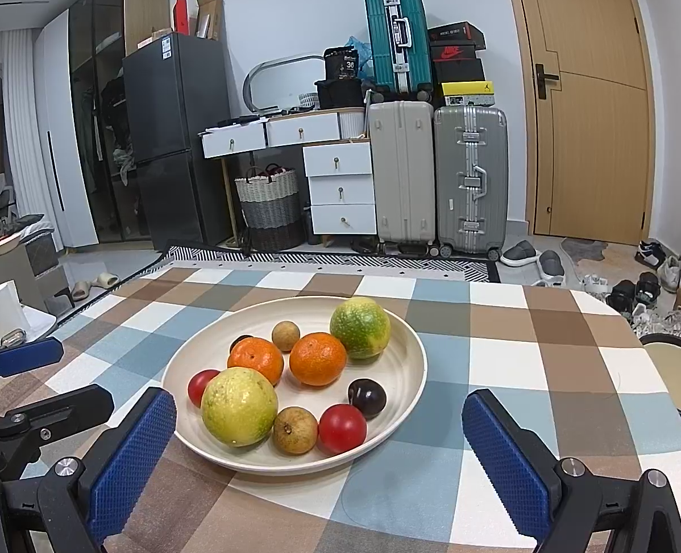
Input: At what distance from the camera does the spot at x=582, y=161 appear in cm? Just the number.
Output: 182
Input: Can you tell if the plate at x=212, y=352 is closer to the camera than the spot at x=143, y=58? Answer yes or no.
Output: yes
Input: Judging by depth only, is the spot at x=270, y=429 nearer to the viewer than the spot at x=279, y=197? Answer yes or no.
Output: yes
Input: Tell me if the spot at x=298, y=53 is nearer to the camera than 300 centimeters. Answer yes or no.
Output: yes
Input: What's the camera depth reading for the spot at x=54, y=280 in cm? Just the number.
Output: 142
Input: Camera distance of the spot at x=158, y=434 in cm? Just the number.
Output: 9
